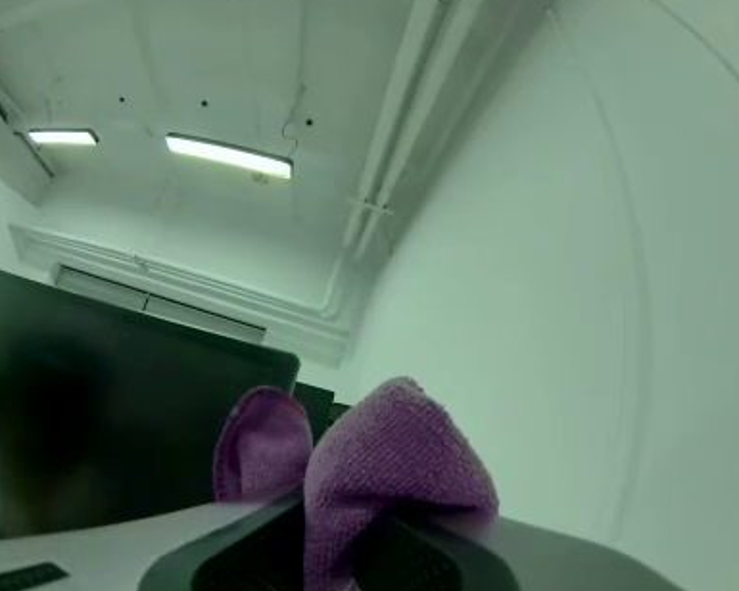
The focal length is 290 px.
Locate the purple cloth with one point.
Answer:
[381,467]

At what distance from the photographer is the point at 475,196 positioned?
133.3 cm

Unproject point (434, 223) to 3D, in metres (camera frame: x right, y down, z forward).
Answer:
(0.425, -0.472, 1.902)

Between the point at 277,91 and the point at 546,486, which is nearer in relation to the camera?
the point at 546,486

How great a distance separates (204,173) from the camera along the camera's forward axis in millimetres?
3224

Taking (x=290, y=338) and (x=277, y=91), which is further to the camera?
(x=290, y=338)

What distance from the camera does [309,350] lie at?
11.512 feet

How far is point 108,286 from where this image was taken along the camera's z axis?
328.1 centimetres

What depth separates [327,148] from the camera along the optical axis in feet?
9.058

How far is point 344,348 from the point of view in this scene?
3.602m

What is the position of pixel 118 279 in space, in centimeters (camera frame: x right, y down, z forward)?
(-352.4, -36.8, 327.3)

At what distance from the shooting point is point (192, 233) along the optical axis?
343.1 cm

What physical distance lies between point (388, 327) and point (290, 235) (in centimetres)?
217.6

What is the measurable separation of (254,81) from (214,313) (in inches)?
108.15

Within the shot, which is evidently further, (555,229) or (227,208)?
(227,208)

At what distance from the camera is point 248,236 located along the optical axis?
141.31 inches

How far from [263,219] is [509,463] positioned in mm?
3832

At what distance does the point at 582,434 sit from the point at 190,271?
3458mm
